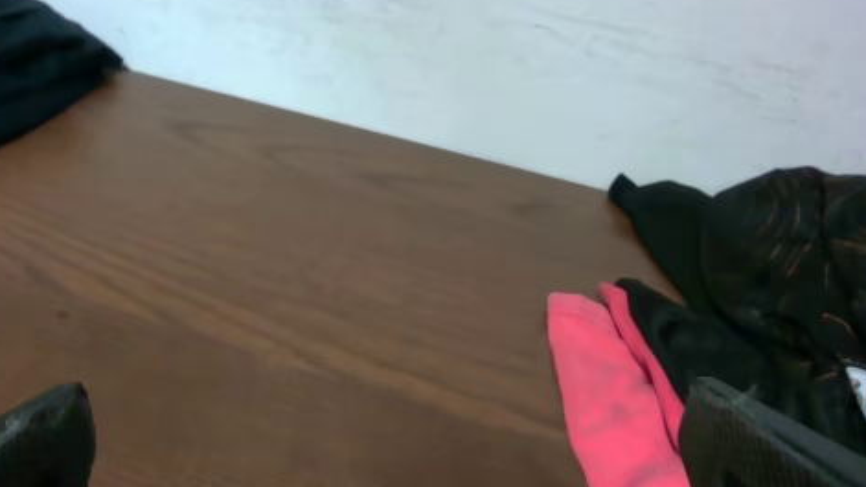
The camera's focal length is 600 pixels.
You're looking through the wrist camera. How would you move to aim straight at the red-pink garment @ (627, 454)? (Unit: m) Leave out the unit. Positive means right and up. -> (0.125, -0.169)
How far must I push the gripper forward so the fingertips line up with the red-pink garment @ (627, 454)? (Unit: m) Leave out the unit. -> 0.155
